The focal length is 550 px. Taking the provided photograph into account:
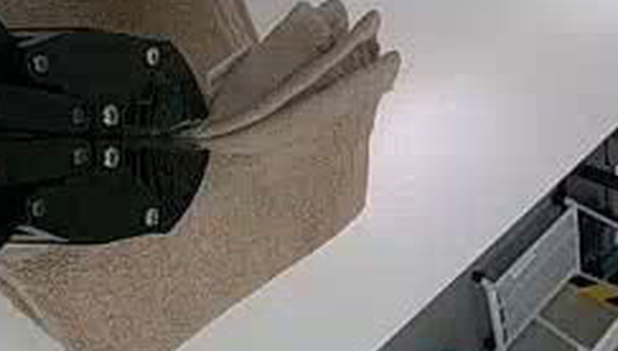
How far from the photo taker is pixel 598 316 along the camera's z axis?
214.6cm

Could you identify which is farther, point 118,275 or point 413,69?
point 413,69

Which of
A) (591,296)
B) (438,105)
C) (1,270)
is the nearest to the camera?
(1,270)

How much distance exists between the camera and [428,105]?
0.433 m

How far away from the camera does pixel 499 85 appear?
18.54 inches

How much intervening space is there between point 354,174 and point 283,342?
0.143m

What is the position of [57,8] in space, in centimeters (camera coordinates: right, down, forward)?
(-11.6, -7.9, 27.1)

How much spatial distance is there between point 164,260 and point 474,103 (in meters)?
0.285

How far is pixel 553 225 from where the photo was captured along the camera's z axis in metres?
2.210

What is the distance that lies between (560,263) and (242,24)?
7.268ft

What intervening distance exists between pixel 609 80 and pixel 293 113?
1.444ft

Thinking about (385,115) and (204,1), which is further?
(385,115)

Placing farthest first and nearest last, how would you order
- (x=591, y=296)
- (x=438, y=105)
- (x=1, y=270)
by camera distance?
(x=591, y=296), (x=438, y=105), (x=1, y=270)

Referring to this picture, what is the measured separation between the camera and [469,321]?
2108mm

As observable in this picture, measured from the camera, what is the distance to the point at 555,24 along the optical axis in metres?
0.487

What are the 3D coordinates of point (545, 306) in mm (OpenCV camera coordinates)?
(1003, 559, 2267)

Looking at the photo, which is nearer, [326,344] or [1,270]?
[1,270]

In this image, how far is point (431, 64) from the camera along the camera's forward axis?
0.420m

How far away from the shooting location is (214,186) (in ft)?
1.029

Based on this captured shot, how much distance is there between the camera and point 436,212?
47.8cm

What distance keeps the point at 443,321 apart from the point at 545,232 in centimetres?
52.9

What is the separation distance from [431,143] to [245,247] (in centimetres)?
18.6

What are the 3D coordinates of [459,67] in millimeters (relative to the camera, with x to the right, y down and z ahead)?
(123, -89, 436)
